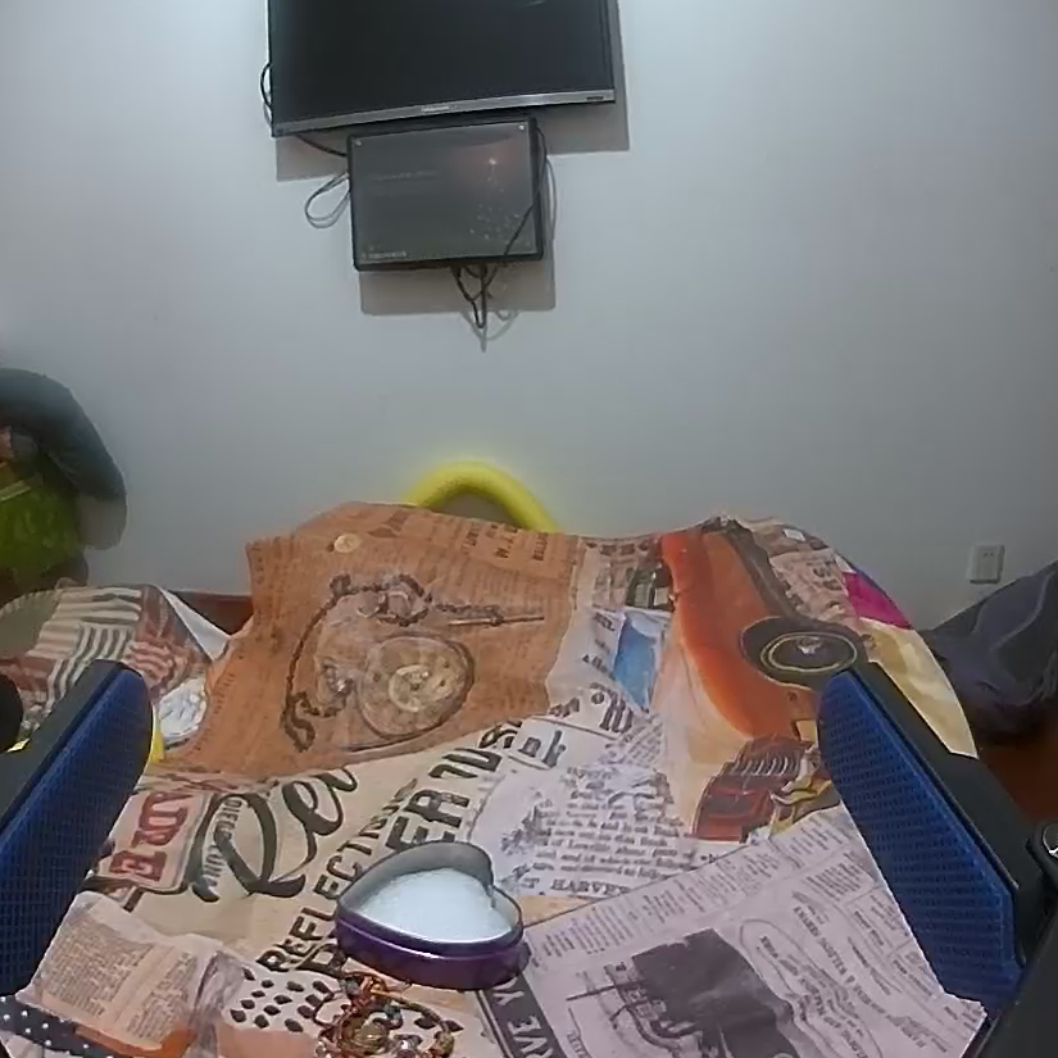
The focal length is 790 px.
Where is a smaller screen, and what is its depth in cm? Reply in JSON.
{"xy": [449, 196], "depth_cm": 153.5}
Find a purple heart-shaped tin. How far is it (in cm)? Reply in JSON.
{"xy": [430, 915], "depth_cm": 38.7}
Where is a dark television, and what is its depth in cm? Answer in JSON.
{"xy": [443, 21], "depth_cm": 145.4}
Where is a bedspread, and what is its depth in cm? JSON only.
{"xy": [632, 822], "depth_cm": 48.2}
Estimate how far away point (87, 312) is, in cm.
179.4
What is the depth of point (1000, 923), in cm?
6.0
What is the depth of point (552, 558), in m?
1.042
